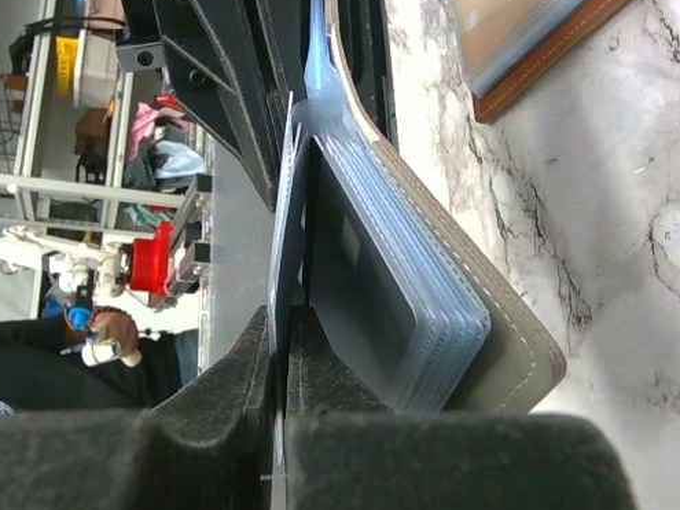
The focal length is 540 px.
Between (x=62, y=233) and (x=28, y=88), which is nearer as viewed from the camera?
(x=28, y=88)

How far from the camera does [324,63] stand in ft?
0.494

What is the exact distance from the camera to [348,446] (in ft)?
0.106

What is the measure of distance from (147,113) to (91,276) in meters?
1.276

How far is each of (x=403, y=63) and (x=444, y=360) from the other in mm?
282

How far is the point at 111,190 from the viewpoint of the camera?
78.00 inches

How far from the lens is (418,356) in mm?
103

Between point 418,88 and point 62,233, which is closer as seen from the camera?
point 418,88

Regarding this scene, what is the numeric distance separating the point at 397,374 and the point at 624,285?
12.0cm

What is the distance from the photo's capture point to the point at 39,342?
125.8 centimetres

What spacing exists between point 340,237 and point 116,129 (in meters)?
2.238

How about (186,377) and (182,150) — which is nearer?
(186,377)

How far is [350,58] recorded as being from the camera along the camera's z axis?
395 mm

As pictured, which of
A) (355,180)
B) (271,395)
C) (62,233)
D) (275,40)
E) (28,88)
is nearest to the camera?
(271,395)

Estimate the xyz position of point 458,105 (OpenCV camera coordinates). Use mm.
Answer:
(62, -80, 288)

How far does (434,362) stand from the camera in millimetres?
103

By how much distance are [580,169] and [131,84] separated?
2.278m

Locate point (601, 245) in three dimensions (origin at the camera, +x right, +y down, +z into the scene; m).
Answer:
(0.096, -0.004, 0.202)

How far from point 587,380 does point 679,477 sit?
42 millimetres

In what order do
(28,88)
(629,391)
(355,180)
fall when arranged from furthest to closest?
1. (28,88)
2. (629,391)
3. (355,180)

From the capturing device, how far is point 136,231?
2.272 meters

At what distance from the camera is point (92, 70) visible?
6.857ft

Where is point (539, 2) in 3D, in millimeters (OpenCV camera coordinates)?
(81, -103, 221)
